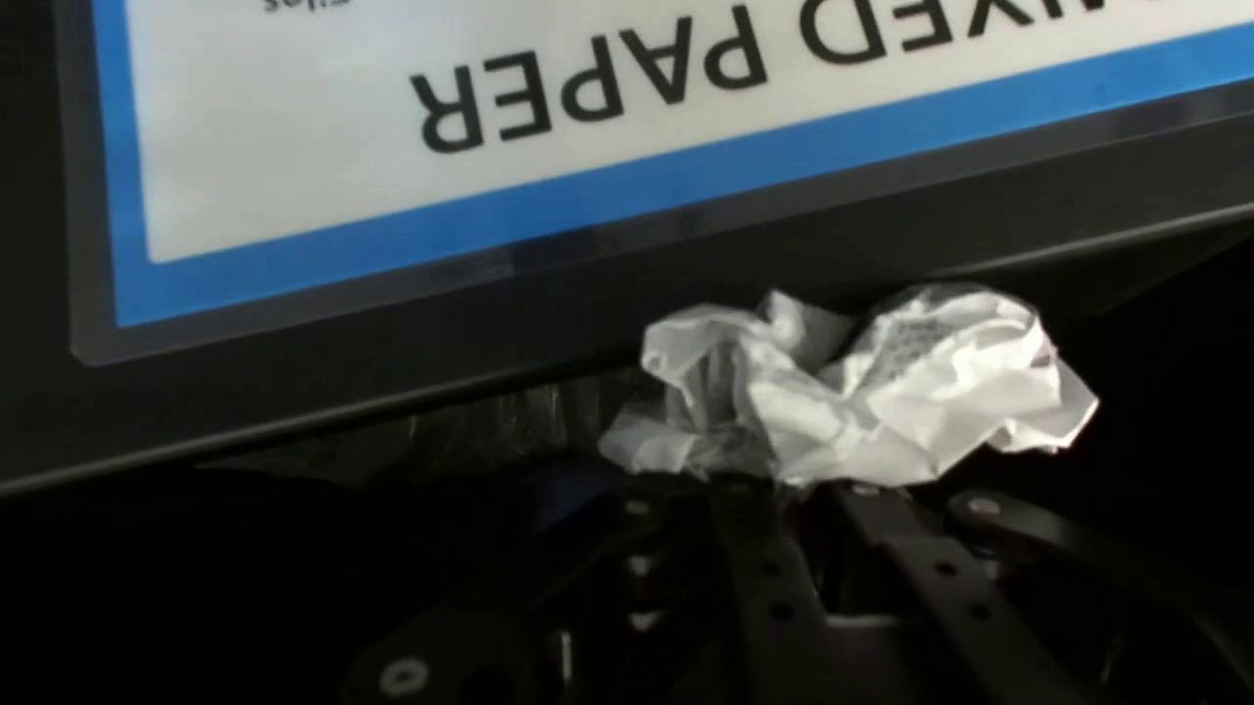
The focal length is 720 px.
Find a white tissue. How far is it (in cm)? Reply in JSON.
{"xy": [829, 427], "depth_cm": 12.8}
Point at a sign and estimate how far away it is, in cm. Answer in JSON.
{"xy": [355, 138], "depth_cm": 13.7}
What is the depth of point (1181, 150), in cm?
13.4
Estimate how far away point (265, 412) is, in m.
0.128
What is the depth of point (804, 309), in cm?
13.2
